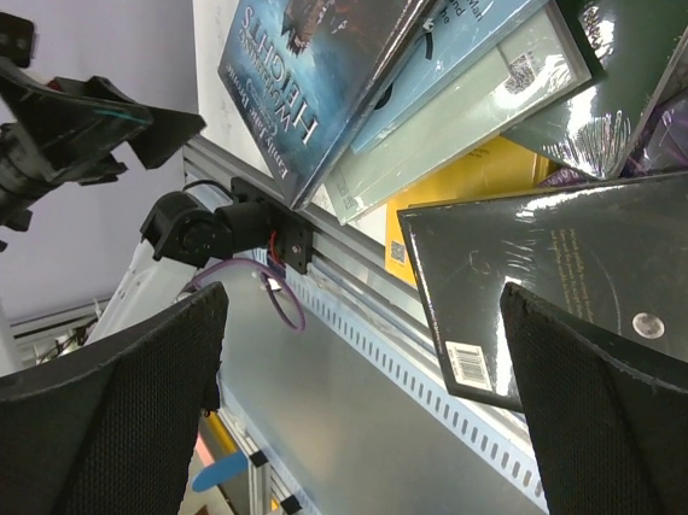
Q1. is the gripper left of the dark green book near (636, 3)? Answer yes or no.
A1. Yes.

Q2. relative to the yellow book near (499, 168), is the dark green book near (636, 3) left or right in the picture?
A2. Right.

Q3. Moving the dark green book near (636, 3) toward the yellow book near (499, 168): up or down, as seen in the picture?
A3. Down.

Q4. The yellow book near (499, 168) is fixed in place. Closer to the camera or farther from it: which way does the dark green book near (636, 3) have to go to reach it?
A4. Farther.

